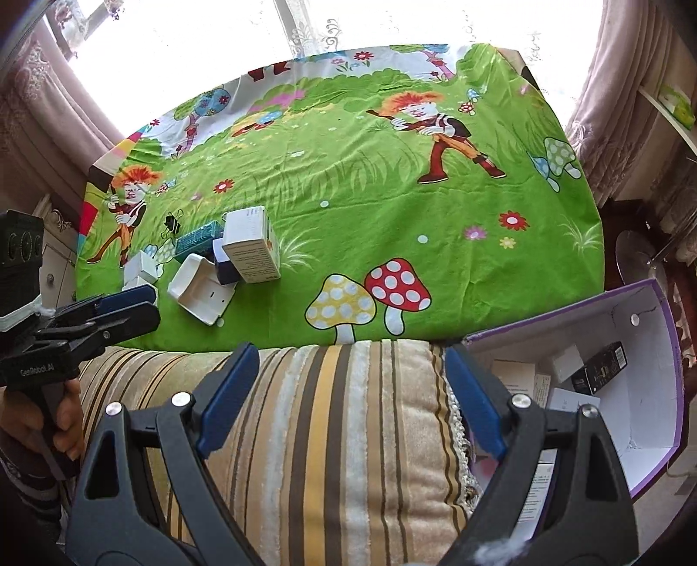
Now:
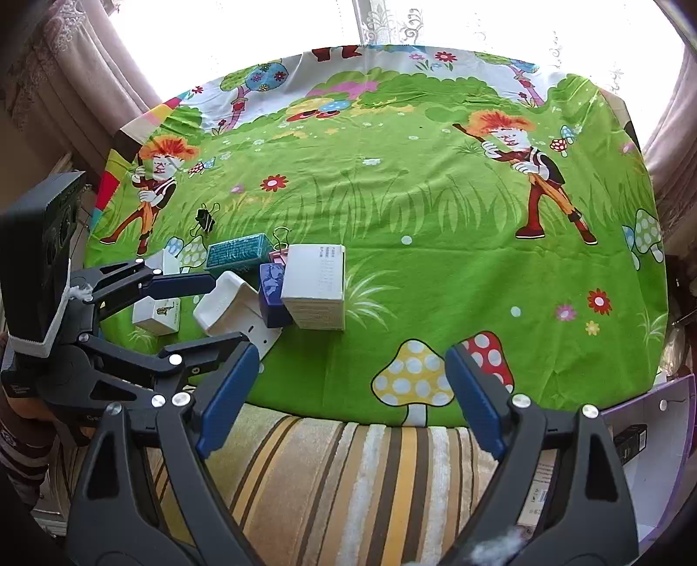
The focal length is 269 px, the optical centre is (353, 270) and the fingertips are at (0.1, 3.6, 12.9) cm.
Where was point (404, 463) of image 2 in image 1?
[326, 362]
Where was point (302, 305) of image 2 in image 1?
[238, 252]
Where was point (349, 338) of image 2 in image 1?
[284, 283]
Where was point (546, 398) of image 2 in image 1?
[468, 306]
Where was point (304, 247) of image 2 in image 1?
[236, 212]
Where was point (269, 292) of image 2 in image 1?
[219, 255]
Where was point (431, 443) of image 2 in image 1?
[352, 348]
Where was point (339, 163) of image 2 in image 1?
[272, 160]
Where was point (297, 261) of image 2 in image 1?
[232, 223]
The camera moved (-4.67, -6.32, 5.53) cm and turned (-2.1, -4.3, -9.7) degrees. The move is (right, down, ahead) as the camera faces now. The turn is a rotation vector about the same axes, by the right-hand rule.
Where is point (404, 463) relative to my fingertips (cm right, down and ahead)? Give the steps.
Match in image 1: (326, 362)
Lens distortion: too large to triangulate
Depth ≈ 13.1 cm
Right of the camera ≈ 3.2 cm
Down from the camera ≈ 11.8 cm
Offset = (right, down, depth) - fingertips = (3.2, 11.8, 13.1) - (0.1, 3.6, 12.9) = (3.1, 8.2, 0.2) cm
Would the fingertips close on that exact spot? no
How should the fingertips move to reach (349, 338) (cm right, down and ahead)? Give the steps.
Match in image 1: (284, 283)
Lens distortion: small
With the camera's turn undone = (284, 283) rotated by (2.1, 4.3, 9.7) degrees = (305, 263)
Parallax in y = 263 - 338 = -75 px
Pixels from centre = 263 - 270 = -7 px
Depth = (focal length × move down - pixels from centre × move ahead) / parallax = (269 × (-6.32) - (-7) × 5.53) / (-75) = (-1700.08 - (-38.71)) / (-75) = -1661.37 / (-75) = 22.2 cm
Right of the camera ≈ -0.3 cm
Down from the camera ≈ 5.8 cm
Offset = (right, down, depth) - fingertips = (-0.3, 5.8, 22.2) - (0.1, 3.6, 12.9) = (-0.4, 2.2, 9.3) cm
Would the fingertips close on that exact spot? no
